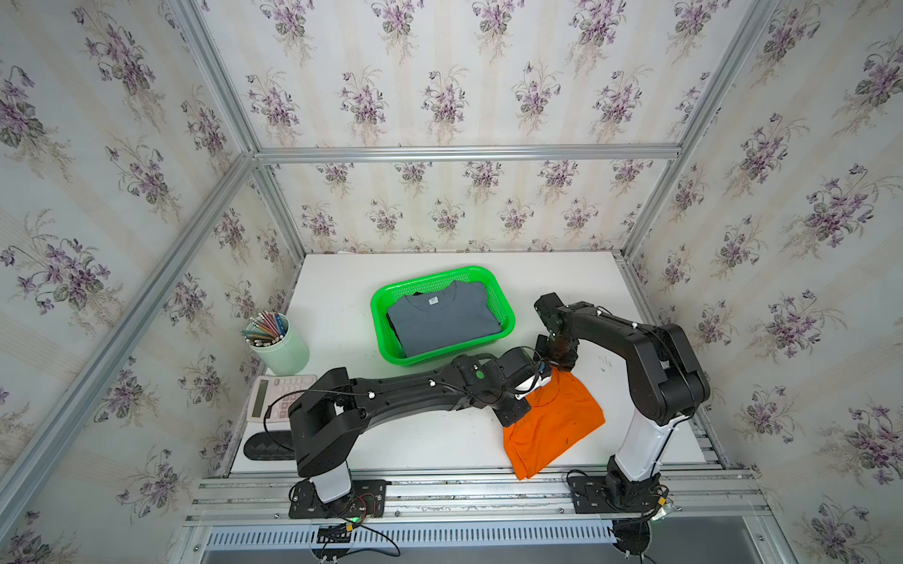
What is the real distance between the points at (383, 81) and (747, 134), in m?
0.860
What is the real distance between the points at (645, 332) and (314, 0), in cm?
93.1
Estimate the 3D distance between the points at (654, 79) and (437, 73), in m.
0.536
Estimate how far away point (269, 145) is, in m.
0.962
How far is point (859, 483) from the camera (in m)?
0.582
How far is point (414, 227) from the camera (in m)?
1.187
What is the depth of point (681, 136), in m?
0.946
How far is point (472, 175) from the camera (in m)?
1.059
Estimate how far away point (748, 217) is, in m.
0.798
